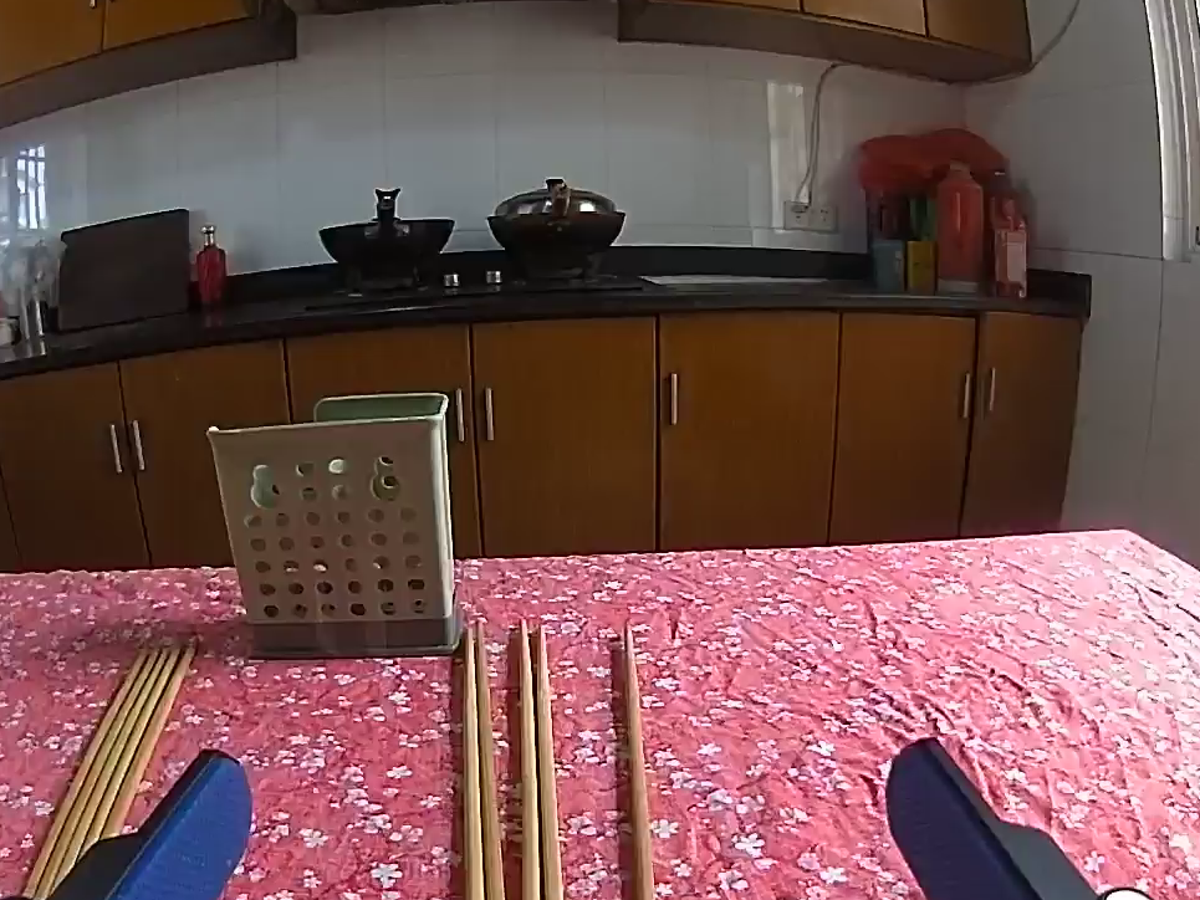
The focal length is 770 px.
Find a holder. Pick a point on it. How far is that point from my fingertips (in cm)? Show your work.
Where the fingertips would meet: at (576, 743), depth ~ 12.9 cm
Holder: at (340, 540), depth ~ 42.2 cm
Forward = object depth - fingertip depth = 42.2 - 12.9 = 29.3 cm
Right of the fingertips ~ -13.1 cm
Down from the fingertips ~ -3.2 cm
Total distance = sqrt(forward**2 + right**2 + down**2) = sqrt(29.3**2 + (-13.1)**2 + (-3.2)**2) = 32.3 cm
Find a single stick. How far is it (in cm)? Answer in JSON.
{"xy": [639, 819], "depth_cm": 30.5}
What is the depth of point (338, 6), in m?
1.65
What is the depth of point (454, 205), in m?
1.93
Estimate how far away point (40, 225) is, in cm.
175.7
